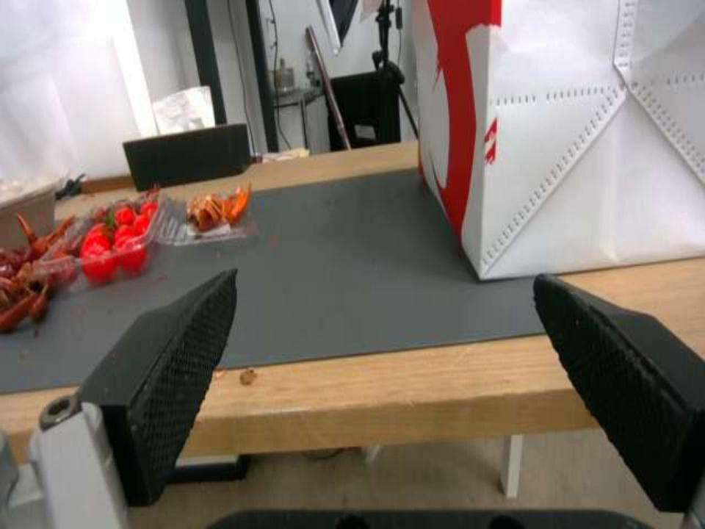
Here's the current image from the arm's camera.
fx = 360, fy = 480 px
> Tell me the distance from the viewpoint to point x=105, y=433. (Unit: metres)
0.069 m
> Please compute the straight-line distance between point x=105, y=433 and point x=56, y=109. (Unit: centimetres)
101.7 cm
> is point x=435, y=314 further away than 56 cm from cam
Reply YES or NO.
NO
